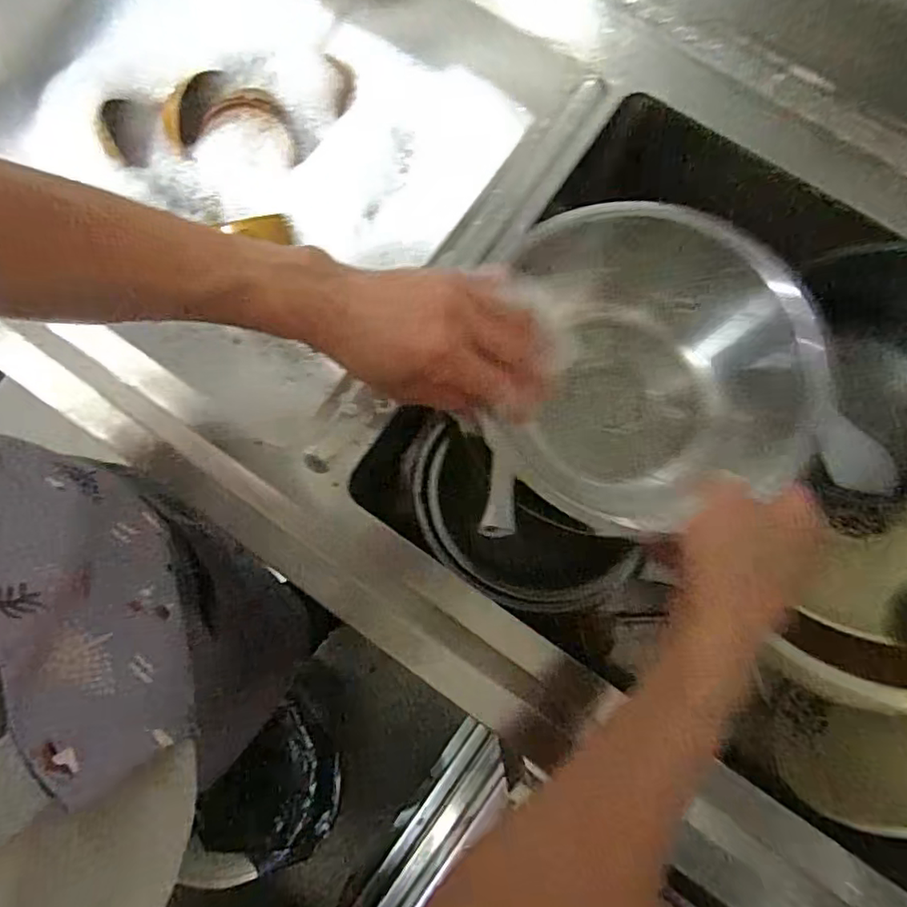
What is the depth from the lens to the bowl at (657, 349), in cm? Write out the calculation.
Opposite edges: (481, 427), (818, 425)
Physical size across the view ≈ 24.1 cm
Apparent size = √((818 - 481)² + (427 - 425)²) = 337 px
Focal length ≈ 590 px
Distance from the camera = focal length × physical size / apparent size = 590 × 24.1 / 337 = 42.2 cm
